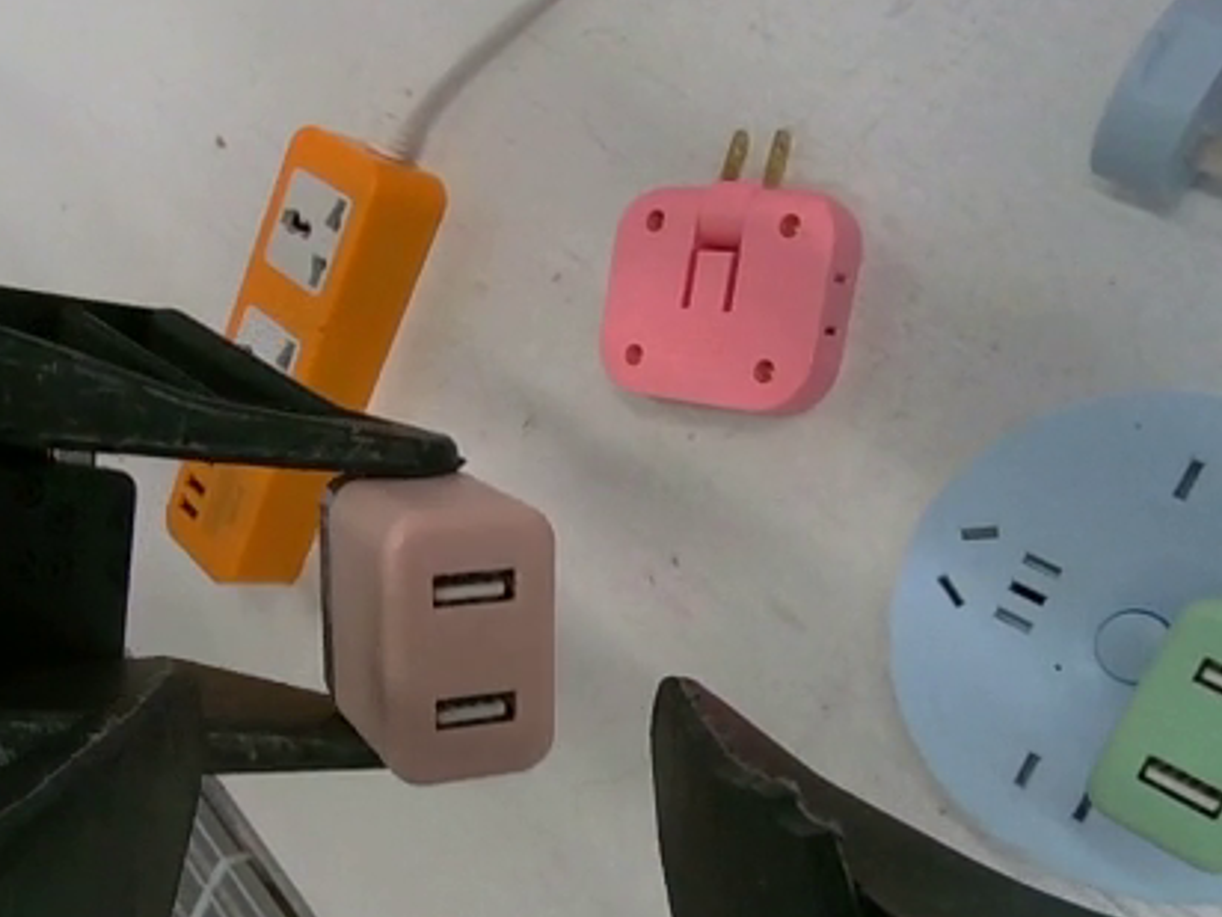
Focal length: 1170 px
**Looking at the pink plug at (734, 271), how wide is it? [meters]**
~0.067 m.

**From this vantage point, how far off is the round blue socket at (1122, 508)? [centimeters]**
~22.7 cm.

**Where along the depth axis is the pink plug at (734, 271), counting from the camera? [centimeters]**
~29.9 cm.

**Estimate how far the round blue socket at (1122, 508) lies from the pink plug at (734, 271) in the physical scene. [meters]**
~0.114 m.

